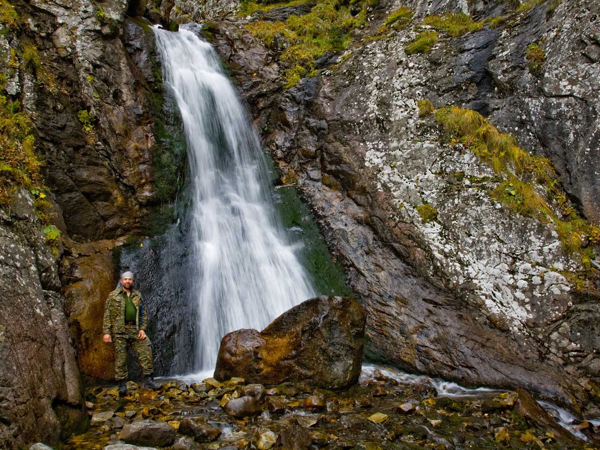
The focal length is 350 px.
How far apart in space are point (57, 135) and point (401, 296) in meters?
7.95

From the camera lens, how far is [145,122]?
9255 mm

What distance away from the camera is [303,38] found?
43.1ft

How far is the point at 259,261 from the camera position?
8.53 m

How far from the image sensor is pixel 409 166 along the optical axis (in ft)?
28.7

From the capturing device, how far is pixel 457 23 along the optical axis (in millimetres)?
11061

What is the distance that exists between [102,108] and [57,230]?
3855mm

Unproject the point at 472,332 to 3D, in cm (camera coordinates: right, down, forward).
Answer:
(323, 200, 652)

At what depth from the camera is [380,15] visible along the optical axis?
13401 mm

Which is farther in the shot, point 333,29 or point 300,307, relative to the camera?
point 333,29

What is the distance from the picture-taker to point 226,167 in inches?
418

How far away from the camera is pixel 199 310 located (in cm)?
727

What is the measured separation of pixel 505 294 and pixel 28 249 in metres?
7.99

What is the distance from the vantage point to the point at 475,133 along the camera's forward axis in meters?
8.24

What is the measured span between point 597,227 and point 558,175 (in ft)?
4.46

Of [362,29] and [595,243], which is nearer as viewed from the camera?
[595,243]

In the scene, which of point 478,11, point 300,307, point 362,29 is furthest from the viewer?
point 362,29

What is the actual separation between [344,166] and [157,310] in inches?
231

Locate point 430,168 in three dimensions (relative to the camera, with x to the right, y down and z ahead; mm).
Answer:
(3159, -1367, 8429)

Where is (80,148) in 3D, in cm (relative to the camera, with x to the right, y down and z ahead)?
(-478, -168, 783)

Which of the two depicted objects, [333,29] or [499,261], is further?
[333,29]

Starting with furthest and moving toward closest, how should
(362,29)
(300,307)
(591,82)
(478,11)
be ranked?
(362,29), (478,11), (591,82), (300,307)

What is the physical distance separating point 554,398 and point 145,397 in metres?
6.27
